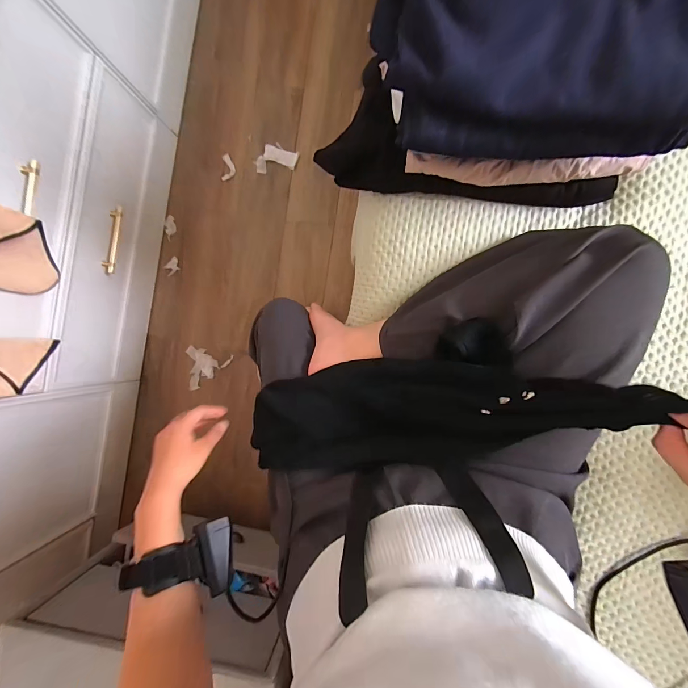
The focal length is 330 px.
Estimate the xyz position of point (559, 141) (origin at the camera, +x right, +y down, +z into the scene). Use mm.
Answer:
(226, -211, 343)

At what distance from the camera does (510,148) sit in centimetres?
35.6

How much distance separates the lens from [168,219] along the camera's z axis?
1.01 metres

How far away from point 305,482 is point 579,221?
0.51m

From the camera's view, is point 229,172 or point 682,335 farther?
point 229,172

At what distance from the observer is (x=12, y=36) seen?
1.909ft

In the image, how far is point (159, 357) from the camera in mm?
1019

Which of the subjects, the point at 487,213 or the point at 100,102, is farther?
the point at 100,102

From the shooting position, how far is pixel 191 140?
1006 millimetres

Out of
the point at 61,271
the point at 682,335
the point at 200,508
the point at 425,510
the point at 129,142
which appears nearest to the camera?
the point at 425,510

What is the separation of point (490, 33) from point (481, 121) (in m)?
0.07

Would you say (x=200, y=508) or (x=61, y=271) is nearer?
(x=61, y=271)

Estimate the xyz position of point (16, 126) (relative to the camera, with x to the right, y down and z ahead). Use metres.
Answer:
(-0.607, -0.404, 0.609)

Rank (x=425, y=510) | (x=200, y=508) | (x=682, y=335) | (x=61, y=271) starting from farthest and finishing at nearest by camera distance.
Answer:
(x=200, y=508) → (x=61, y=271) → (x=682, y=335) → (x=425, y=510)

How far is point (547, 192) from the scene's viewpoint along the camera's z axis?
1.425 feet

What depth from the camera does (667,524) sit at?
43.0cm

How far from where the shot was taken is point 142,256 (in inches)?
37.30

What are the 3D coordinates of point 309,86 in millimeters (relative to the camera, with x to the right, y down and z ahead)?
(-103, -772, 984)

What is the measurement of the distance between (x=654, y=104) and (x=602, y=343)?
0.22 meters

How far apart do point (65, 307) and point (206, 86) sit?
2.573 ft

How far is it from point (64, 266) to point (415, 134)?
79.2 cm

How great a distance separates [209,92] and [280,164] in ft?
1.06

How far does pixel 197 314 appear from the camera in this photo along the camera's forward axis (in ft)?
3.32
